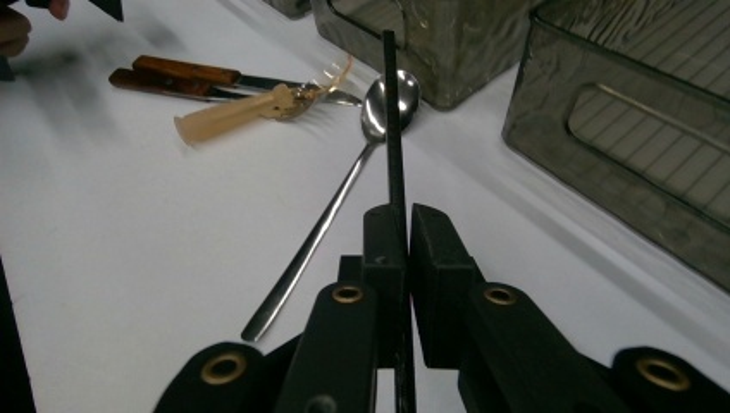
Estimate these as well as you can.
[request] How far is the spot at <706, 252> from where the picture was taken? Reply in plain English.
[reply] It's 0.157 meters away.
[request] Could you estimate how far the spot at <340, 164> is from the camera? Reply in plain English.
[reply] Around 0.232 meters.
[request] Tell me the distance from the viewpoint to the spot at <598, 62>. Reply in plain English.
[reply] Looks like 0.148 meters.
